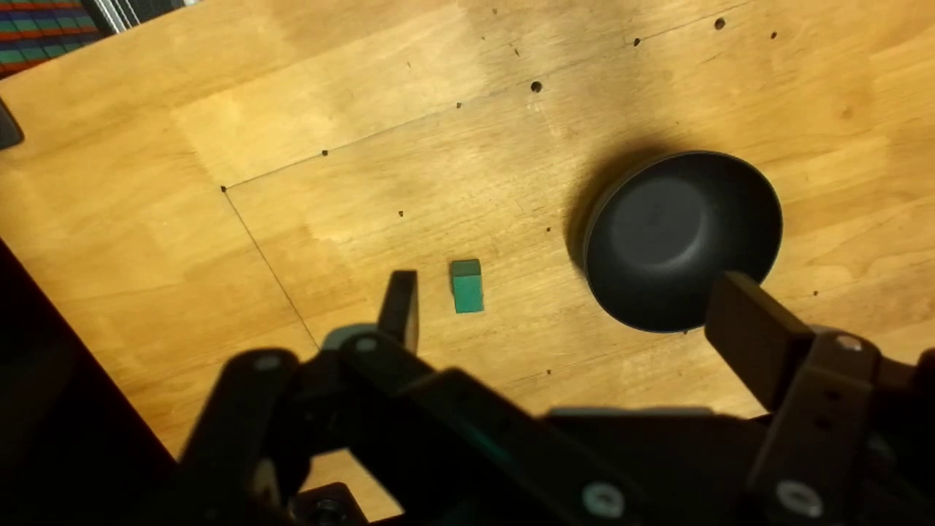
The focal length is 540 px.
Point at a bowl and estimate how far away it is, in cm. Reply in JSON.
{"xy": [680, 234], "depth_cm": 55.1}
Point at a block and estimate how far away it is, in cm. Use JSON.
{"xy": [468, 286], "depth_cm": 53.1}
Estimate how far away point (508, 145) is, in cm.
50.5
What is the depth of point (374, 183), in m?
0.515
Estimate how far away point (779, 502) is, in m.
0.068
